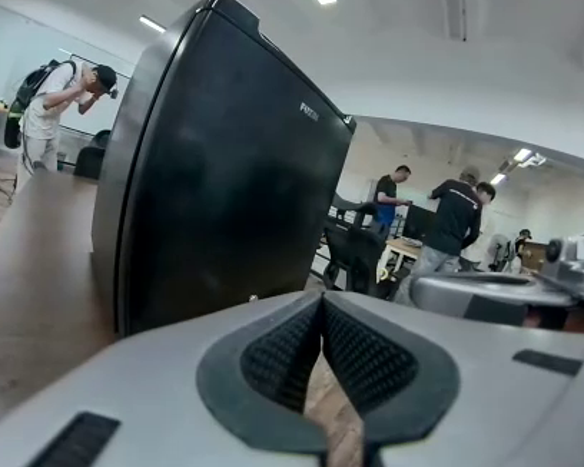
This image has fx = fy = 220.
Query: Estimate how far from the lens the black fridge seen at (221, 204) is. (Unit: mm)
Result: 281 millimetres
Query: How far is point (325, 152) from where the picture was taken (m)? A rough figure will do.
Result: 0.41 metres
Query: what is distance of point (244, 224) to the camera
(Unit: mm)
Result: 327 millimetres
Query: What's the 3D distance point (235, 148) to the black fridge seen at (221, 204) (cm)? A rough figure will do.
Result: 7 centimetres
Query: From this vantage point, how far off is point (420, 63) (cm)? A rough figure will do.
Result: 193 centimetres
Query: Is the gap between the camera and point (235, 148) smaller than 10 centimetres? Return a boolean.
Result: False
